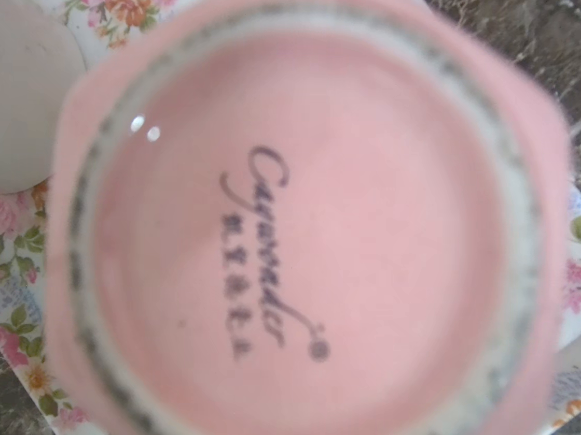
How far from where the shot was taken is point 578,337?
14.2 cm

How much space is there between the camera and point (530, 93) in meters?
0.148

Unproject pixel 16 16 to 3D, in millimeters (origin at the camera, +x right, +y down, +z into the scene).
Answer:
(-96, -65, 119)

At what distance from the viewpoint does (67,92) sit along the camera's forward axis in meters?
0.142

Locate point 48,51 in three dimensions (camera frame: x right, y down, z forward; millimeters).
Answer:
(-93, -59, 131)

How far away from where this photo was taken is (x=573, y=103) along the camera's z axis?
0.491ft

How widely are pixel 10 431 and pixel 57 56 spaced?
160 millimetres

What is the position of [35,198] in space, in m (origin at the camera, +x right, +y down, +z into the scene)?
(-0.117, -0.008, 0.154)

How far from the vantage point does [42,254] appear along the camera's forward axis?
15.3 centimetres

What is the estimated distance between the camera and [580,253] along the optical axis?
13.9cm

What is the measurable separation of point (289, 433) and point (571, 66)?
6.96 inches

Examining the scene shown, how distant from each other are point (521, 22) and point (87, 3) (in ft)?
0.614

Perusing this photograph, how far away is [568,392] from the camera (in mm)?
132

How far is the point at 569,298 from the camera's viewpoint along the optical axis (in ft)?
0.470

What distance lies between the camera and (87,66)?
0.155 metres
